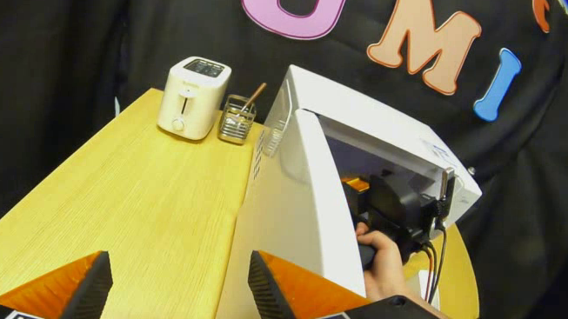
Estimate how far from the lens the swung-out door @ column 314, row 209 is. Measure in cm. 20.4
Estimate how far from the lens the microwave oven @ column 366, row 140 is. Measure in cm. 39.5
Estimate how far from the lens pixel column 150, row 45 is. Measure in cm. 66.9
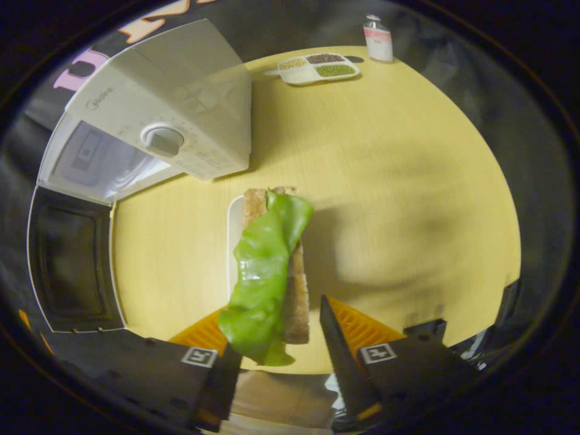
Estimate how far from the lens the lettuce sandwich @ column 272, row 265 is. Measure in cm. 10.4
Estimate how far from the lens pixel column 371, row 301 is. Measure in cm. 19.3
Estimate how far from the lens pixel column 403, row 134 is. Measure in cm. 22.3
